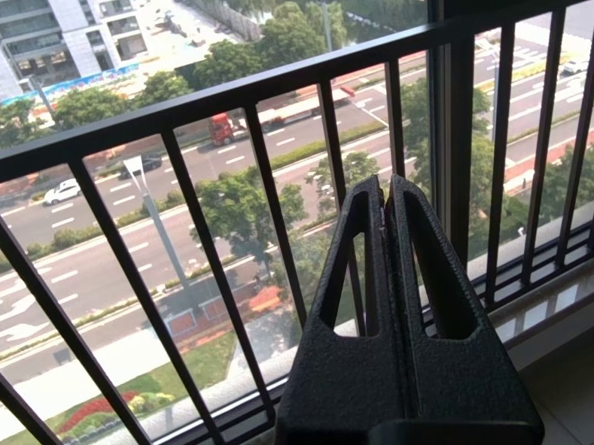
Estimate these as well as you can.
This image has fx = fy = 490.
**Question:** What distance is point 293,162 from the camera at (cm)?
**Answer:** 87 cm.

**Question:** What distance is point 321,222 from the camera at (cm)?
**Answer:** 95 cm.

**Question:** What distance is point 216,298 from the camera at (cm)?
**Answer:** 92 cm.

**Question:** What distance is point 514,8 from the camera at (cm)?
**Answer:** 86 cm.

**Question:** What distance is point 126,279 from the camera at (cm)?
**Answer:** 84 cm.

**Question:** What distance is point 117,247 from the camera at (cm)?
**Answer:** 81 cm.

